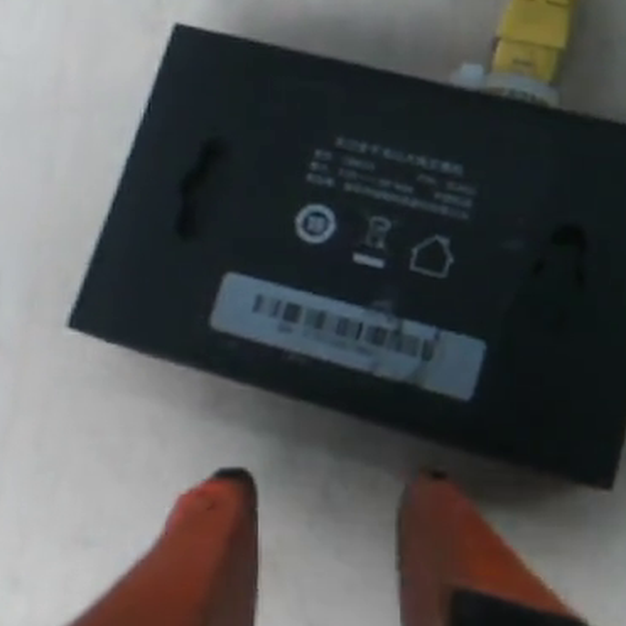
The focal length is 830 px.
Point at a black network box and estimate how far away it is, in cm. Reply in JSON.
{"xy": [431, 260], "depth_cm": 11.9}
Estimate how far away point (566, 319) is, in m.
0.12
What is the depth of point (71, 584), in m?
0.14
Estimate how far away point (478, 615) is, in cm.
8.0
